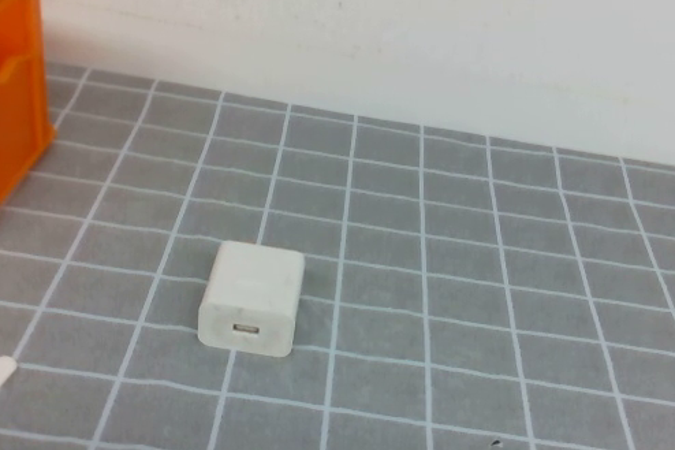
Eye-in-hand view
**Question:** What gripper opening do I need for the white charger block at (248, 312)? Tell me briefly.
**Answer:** Probably around 44 mm.

